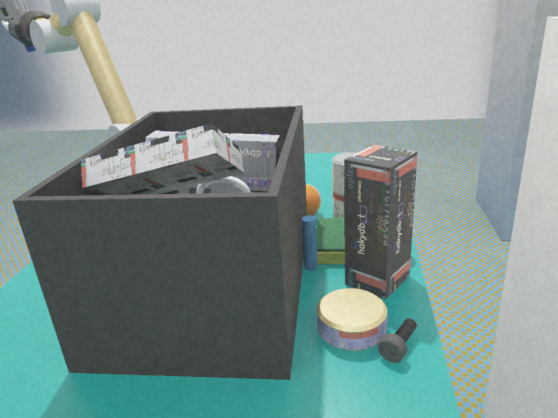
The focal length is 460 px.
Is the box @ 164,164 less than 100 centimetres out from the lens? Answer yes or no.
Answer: yes
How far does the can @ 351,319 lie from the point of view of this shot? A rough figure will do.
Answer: Roughly 54 centimetres from the viewpoint.
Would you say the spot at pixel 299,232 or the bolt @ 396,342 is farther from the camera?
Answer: The spot at pixel 299,232.
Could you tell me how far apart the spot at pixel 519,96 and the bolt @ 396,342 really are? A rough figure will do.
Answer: That's roughly 217 centimetres.
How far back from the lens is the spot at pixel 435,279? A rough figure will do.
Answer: It's roughly 227 centimetres from the lens.
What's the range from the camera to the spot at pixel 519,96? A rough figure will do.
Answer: Estimated at 228 centimetres.
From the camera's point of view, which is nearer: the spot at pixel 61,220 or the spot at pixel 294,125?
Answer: The nearer one is the spot at pixel 61,220.
